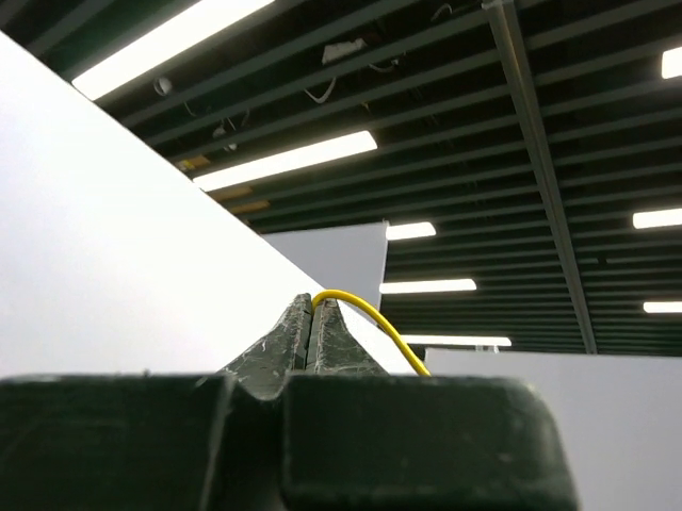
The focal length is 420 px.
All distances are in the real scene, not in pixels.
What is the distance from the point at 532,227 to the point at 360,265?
1.92 m

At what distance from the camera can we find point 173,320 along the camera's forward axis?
28.9cm

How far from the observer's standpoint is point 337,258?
35.86 inches

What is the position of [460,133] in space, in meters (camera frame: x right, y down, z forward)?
(0.552, -0.544, 1.801)

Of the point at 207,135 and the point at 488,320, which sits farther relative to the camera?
the point at 488,320

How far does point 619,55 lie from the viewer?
1.41m

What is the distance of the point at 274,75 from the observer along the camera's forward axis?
67.32 inches

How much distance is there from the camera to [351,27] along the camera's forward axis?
4.681 feet

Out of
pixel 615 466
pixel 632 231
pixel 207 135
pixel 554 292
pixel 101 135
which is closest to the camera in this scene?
pixel 101 135

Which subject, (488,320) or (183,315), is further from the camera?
(488,320)

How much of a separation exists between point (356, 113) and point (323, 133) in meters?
0.18

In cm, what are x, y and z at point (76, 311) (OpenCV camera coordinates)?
(-14.2, 2.9, 23.0)

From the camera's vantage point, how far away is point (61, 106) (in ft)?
0.86

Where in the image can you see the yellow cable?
[380, 319]

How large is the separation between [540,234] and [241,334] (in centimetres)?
250.2

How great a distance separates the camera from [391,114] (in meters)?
1.77

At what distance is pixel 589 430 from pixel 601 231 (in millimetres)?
2031

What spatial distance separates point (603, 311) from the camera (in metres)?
3.18
